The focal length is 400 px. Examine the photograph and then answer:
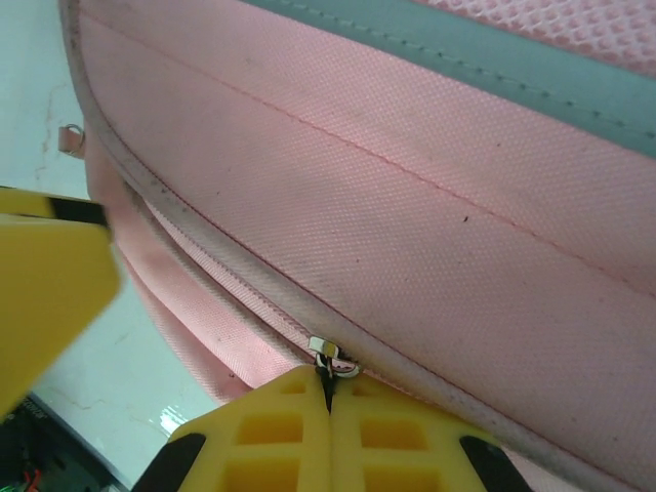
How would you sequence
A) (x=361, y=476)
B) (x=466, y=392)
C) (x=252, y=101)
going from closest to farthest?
(x=361, y=476) < (x=466, y=392) < (x=252, y=101)

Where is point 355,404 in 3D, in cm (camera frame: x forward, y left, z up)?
(7.3, -0.6, -2.9)

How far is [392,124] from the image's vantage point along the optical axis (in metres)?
0.079

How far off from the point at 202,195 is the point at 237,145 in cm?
1.6

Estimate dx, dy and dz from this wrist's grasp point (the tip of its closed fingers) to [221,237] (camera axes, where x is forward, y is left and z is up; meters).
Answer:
(0.006, 0.027, 0.036)

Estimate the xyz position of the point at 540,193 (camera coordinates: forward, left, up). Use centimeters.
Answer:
(6.7, -3.7, 0.9)

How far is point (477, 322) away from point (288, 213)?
45mm

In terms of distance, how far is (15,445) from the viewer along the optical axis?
31.3 cm

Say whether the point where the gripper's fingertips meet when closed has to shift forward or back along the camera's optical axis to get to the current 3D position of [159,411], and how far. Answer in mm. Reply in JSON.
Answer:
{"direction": "forward", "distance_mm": 180}

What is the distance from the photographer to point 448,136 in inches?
2.92

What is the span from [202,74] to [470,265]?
84mm

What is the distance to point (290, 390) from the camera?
80 mm

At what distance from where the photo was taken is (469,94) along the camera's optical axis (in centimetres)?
7.2

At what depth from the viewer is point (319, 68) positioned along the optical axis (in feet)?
0.286

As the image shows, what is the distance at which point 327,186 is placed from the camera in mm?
86

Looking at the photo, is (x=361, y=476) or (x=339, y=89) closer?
(x=361, y=476)

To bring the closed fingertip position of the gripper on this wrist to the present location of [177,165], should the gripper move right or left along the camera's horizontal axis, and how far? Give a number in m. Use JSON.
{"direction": "left", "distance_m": 0.042}

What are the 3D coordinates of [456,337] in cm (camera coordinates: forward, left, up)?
(7.4, -2.4, -1.7)

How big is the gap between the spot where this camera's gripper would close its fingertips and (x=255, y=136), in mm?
63

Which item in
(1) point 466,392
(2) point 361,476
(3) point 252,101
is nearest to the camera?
(2) point 361,476

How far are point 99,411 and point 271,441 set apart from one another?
0.293 metres

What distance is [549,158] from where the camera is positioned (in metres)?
0.067

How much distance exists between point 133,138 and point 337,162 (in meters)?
0.071

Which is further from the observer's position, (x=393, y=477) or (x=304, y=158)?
(x=304, y=158)

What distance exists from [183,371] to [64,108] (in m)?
0.210

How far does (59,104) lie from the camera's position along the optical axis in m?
0.294

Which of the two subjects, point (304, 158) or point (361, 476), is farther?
point (304, 158)
